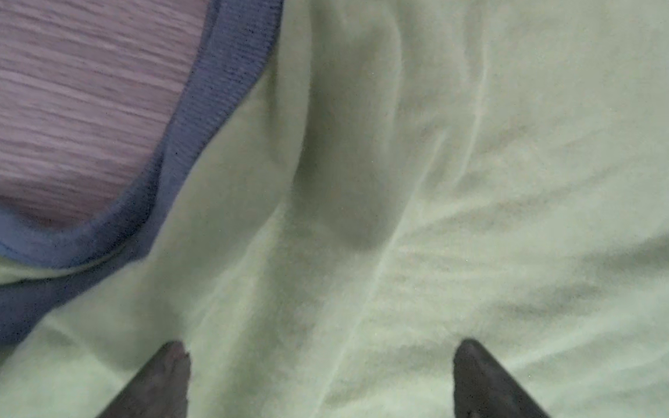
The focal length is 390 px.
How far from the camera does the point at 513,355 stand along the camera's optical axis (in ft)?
0.555

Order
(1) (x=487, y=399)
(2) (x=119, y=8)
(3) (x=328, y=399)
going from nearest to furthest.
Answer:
(1) (x=487, y=399)
(2) (x=119, y=8)
(3) (x=328, y=399)

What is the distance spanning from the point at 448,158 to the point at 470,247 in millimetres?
34

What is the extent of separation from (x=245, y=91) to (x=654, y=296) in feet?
0.625

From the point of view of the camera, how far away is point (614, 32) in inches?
5.84

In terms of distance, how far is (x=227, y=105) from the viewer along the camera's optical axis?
0.367 ft

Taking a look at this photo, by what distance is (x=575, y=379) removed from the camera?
182mm

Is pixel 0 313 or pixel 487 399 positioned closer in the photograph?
pixel 487 399

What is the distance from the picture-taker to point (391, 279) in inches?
5.82

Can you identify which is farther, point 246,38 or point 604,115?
point 604,115

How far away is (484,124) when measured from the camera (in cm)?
14.3

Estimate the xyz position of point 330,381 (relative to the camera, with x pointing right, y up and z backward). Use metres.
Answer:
(-0.002, -0.053, -0.142)

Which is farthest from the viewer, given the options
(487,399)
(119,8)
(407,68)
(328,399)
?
(328,399)

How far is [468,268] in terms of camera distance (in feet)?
0.510

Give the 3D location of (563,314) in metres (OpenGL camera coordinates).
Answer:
(0.093, -0.038, -0.173)

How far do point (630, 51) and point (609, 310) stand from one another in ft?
0.326

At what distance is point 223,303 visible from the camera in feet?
0.429

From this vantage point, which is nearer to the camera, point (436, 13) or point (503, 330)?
point (436, 13)

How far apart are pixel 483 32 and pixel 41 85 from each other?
0.472 ft

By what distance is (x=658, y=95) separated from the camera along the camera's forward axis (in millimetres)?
160

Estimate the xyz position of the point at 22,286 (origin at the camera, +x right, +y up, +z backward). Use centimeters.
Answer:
(-9.1, -2.1, -11.3)

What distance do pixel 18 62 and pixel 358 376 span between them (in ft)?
0.482

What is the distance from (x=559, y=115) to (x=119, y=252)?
16.1 centimetres
